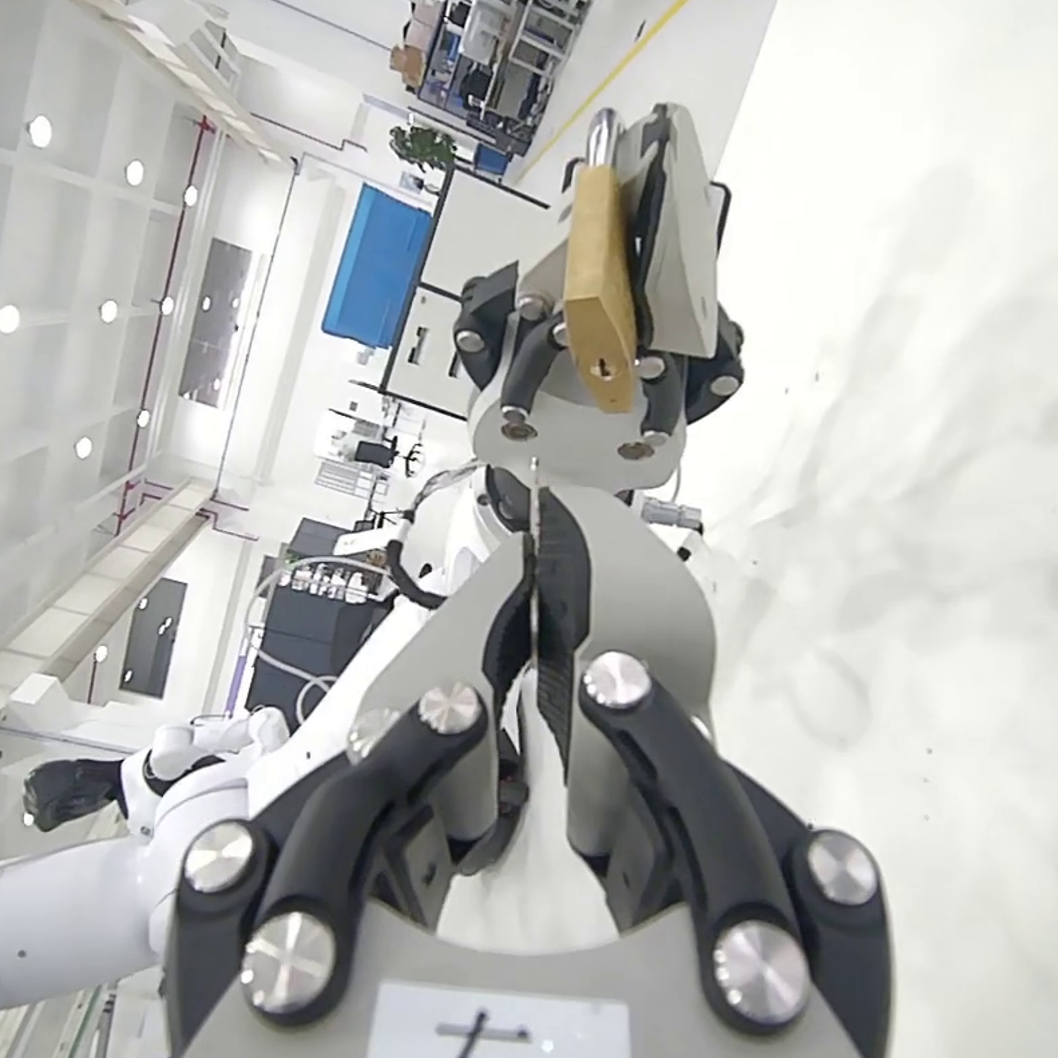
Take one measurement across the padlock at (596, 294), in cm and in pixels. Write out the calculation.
Real span: about 5.2 cm
Opposite edges: (584, 163), (608, 412)
Span in the image = sqrt((608 - 584)^2 + (412 - 163)^2) = 250 px
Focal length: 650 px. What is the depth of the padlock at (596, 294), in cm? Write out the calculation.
Distance = focal length * real span / span in the image = 650 * 5.2 / 250 = 13.5 cm
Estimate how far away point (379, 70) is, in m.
4.05
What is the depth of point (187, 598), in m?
5.43
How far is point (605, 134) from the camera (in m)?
0.14
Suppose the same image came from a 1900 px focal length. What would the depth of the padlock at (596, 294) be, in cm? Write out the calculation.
Distance = focal length * real span / span in the image = 1900 * 5.2 / 250 = 39.5 cm
